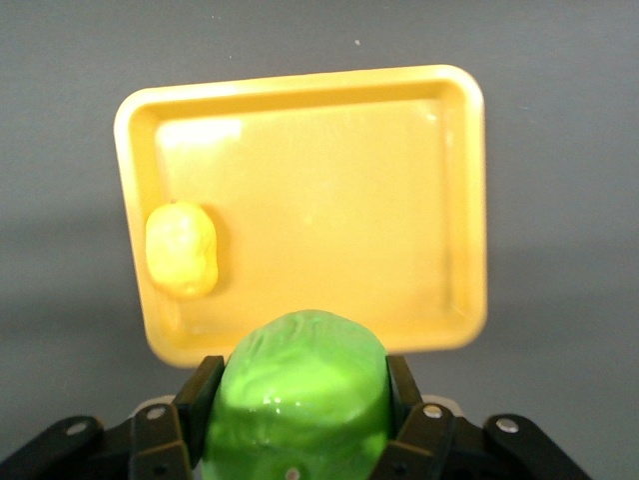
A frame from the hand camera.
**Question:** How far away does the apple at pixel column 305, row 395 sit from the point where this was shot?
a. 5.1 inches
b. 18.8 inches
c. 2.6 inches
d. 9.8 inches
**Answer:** a

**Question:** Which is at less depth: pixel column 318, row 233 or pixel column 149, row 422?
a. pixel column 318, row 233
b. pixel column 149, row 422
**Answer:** b

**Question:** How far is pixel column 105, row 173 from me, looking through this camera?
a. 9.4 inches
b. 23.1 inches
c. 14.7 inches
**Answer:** c

